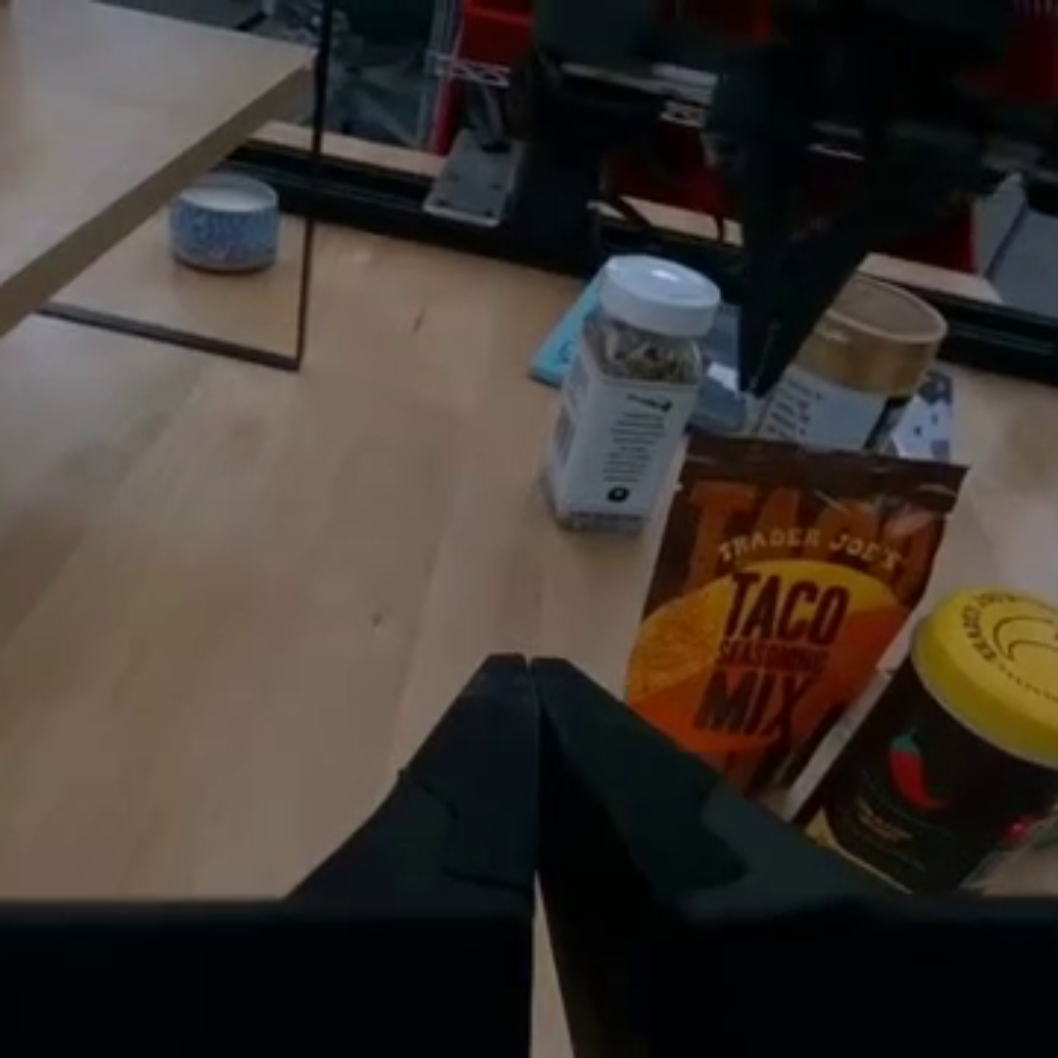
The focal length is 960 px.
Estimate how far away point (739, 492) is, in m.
0.248
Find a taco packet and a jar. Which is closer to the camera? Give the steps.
Taco packet: at (803, 533), depth ≈ 25.3 cm
Jar: at (1012, 703), depth ≈ 20.8 cm
Compare the depths: 20.8 < 25.3
Closer: jar
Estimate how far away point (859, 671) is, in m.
0.271
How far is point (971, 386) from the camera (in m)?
0.598
